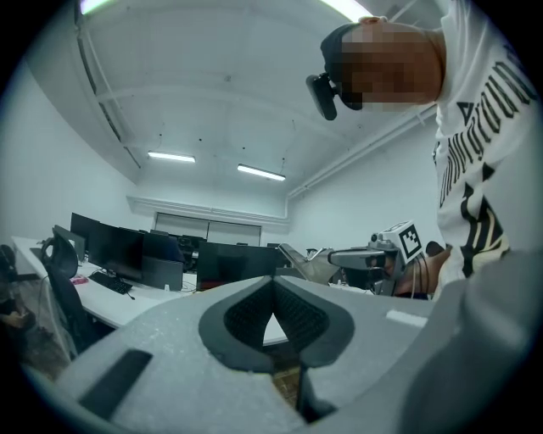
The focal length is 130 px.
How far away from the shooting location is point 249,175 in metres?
4.074

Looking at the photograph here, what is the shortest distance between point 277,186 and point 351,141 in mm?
2917

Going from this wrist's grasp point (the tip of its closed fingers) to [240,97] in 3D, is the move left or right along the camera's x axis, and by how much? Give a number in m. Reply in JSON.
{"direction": "left", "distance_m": 0.538}

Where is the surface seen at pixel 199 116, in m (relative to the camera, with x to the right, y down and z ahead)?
(-1.463, -2.003, 2.029)

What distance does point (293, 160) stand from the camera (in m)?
3.335

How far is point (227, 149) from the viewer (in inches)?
118.85

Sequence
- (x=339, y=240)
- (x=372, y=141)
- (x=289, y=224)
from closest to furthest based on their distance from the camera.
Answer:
(x=372, y=141), (x=339, y=240), (x=289, y=224)

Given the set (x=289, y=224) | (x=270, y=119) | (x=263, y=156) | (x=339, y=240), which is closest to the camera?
(x=270, y=119)

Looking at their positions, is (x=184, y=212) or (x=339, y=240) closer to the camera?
(x=339, y=240)

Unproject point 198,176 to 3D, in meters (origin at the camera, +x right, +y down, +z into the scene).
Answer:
(-2.409, -1.263, 3.829)

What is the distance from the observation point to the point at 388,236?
206 mm

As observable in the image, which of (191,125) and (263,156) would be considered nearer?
(191,125)

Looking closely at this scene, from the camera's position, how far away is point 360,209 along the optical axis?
88.85 inches

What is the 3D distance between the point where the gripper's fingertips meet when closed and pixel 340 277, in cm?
174.0

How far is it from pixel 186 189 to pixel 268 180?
2742 mm

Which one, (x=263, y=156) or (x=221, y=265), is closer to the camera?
(x=221, y=265)

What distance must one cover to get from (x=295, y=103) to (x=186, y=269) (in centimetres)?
429.7

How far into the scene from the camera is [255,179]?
425.7cm

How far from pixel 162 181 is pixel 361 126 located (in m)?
5.540

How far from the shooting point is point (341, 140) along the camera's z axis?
7.807 feet

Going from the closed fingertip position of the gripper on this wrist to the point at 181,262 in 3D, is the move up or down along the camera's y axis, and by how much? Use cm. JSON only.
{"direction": "down", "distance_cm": 57.8}

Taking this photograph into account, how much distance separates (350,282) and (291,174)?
13.055 feet

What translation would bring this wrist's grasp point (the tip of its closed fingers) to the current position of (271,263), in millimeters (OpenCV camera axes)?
(-7, 356, 932)

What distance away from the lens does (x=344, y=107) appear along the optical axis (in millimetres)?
1644

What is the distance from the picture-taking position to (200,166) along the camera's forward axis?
3.606 meters

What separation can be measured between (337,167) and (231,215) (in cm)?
316.6

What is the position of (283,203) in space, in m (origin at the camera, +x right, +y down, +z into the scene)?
(0.450, -0.446, 4.797)
